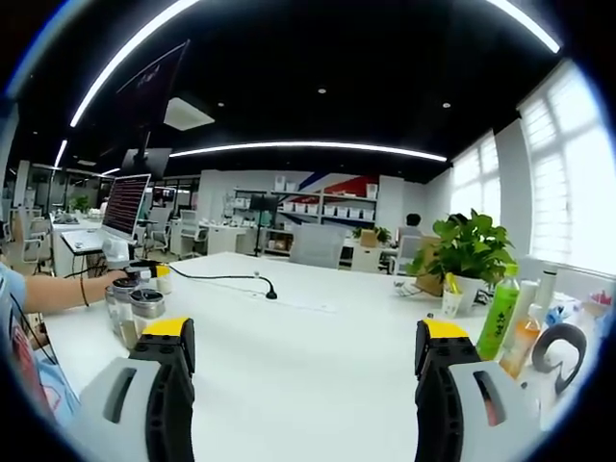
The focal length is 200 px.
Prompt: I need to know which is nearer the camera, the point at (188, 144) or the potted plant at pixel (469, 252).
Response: The potted plant at pixel (469, 252) is closest.

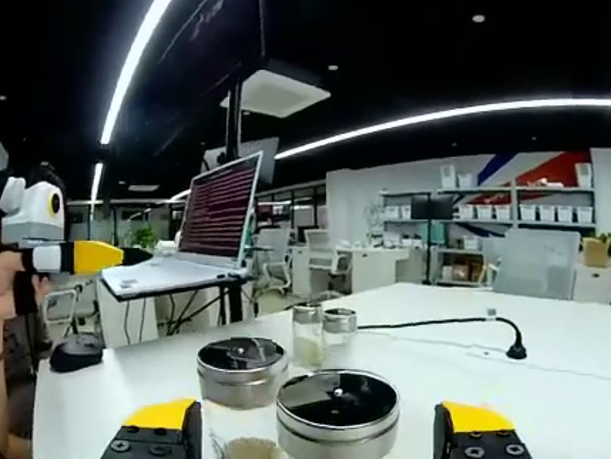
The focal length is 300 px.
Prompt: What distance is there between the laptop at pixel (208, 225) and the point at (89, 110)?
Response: It's about 3.64 m.

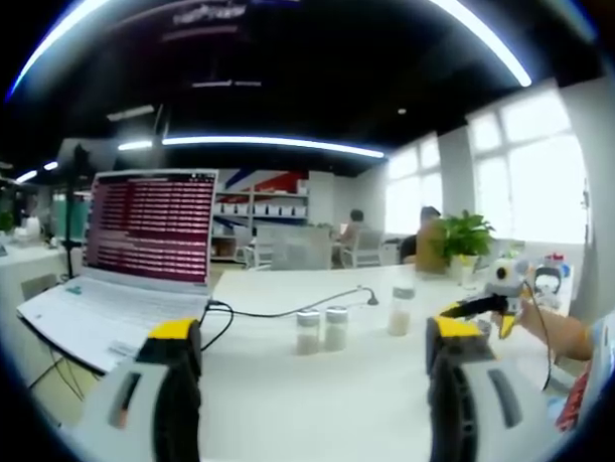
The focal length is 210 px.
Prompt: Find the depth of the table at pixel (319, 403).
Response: It's about 0.23 m away.

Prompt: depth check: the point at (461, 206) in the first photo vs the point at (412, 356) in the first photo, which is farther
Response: I think the point at (461, 206) in the first photo.

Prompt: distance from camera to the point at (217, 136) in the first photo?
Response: Looks like 3.72 m.

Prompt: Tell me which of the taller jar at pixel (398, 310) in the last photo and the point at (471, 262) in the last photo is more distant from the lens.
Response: It would be the point at (471, 262) in the last photo.

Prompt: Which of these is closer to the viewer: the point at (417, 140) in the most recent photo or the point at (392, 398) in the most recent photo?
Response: Closer: the point at (392, 398) in the most recent photo

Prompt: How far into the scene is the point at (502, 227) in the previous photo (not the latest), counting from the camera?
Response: Looks like 4.16 m.

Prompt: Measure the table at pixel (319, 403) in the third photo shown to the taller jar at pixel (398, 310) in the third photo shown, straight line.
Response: Straight line: 0.29 m.

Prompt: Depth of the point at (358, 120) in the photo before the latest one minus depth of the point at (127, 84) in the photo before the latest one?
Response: Roughly 1.84 m.

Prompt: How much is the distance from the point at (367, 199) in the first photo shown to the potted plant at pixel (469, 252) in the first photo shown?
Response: roughly 4.64 m

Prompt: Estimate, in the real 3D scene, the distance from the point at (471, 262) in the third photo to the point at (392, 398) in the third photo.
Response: Close to 0.91 m.

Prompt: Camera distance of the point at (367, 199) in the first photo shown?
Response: Estimated at 4.94 m.

